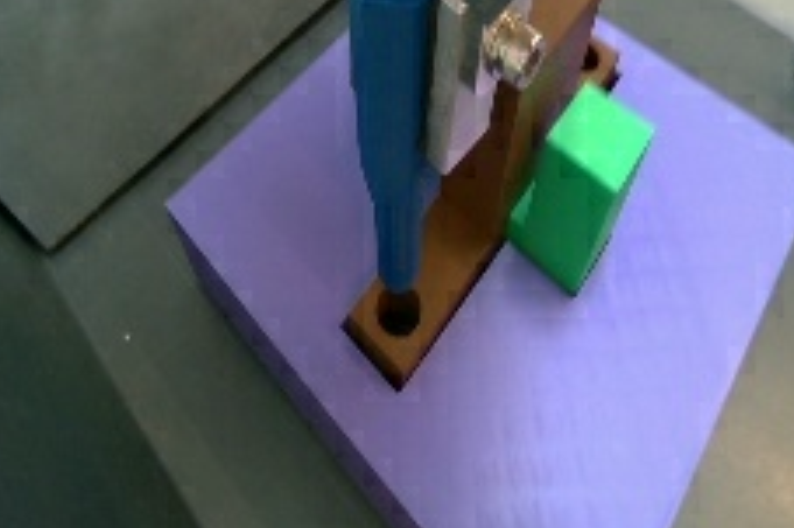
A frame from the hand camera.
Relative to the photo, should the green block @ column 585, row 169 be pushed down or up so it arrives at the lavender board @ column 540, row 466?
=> Down.
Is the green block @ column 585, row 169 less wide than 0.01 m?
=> No.
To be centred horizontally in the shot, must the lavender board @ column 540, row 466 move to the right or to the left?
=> Left.
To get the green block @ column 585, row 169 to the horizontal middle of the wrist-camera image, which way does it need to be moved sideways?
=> Left.
